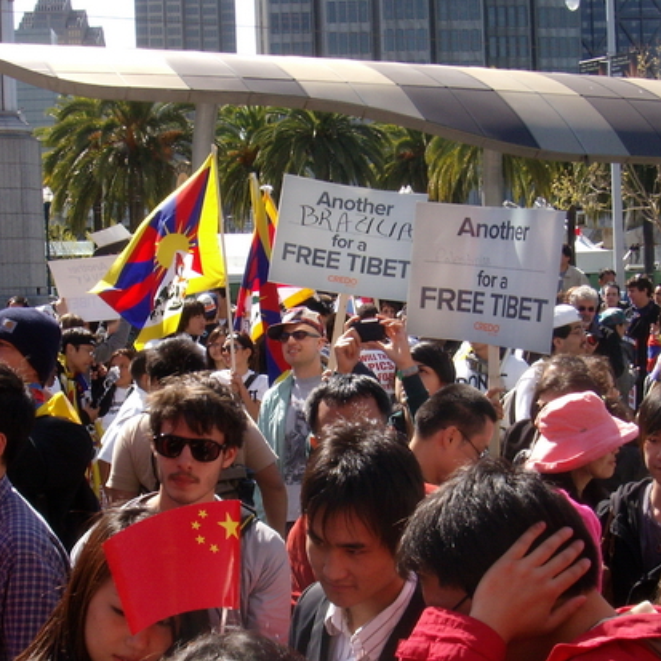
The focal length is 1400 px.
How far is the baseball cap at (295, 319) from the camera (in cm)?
590.0
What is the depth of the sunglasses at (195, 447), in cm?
283.0
